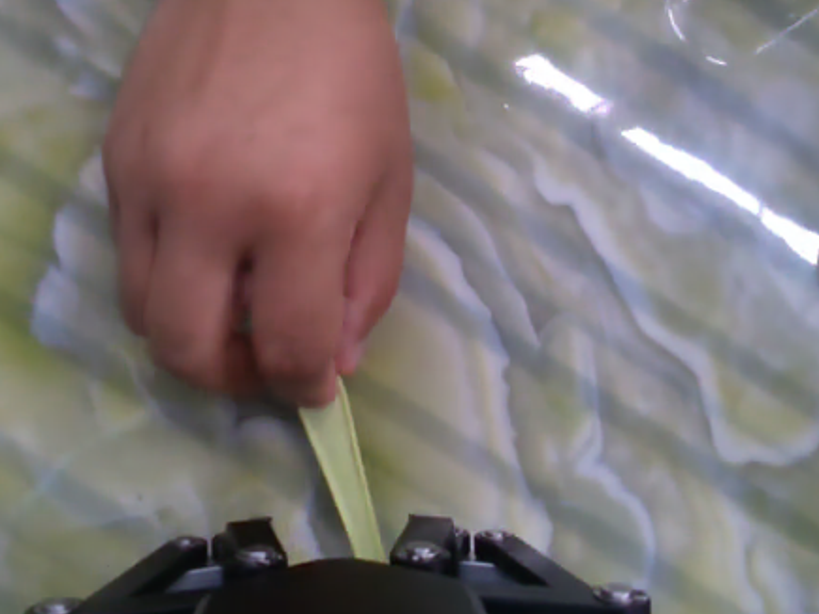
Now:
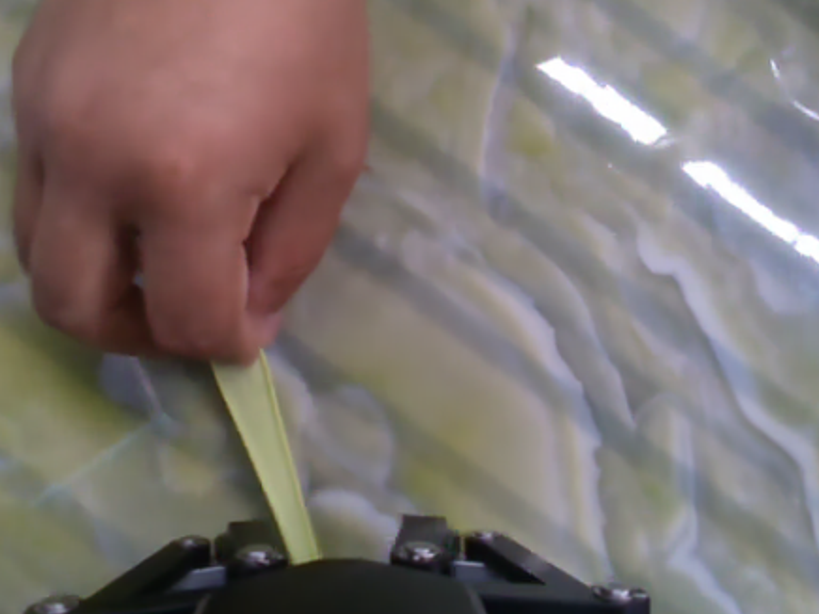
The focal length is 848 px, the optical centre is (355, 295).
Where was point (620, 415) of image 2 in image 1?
[525, 336]
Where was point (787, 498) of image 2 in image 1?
[685, 404]
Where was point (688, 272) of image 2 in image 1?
[582, 200]
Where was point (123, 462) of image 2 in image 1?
[58, 404]
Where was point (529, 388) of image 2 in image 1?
[441, 316]
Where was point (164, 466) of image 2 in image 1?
[98, 405]
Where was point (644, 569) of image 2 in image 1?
[554, 478]
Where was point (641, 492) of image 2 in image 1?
[549, 406]
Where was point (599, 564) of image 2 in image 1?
[513, 476]
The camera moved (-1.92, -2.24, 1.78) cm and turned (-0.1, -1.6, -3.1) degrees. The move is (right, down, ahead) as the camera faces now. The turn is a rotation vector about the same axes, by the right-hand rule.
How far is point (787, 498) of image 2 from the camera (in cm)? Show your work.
Match in image 1: (685, 404)
Lens distortion: small
Without the rotation = (685, 404) rotated by (0.1, 1.6, 3.1) degrees = (706, 422)
Disparity in x = 706 − 787 = -81 px
Pixels from centre = 706 − 355 = 351 px
Depth = (focal length × move right − pixels from centre × move ahead) / disparity = (848 × (-1.92) − 351 × 1.78) / (-81) = (-1628.16 − 624.78) / (-81) = -2252.94 / (-81) = 27.8 cm
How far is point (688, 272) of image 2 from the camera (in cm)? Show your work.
Match in image 1: (582, 200)
Lens distortion: small
Without the rotation = (582, 200) rotated by (0.1, 1.6, 3.1) degrees = (613, 211)
Disparity in x = 613 − 688 = -75 px
Pixels from centre = 613 − 355 = 258 px
Depth = (focal length × move right − pixels from centre × move ahead) / disparity = (848 × (-1.92) − 258 × 1.78) / (-75) = (-1628.16 − 459.24) / (-75) = -2087.4 / (-75) = 27.8 cm
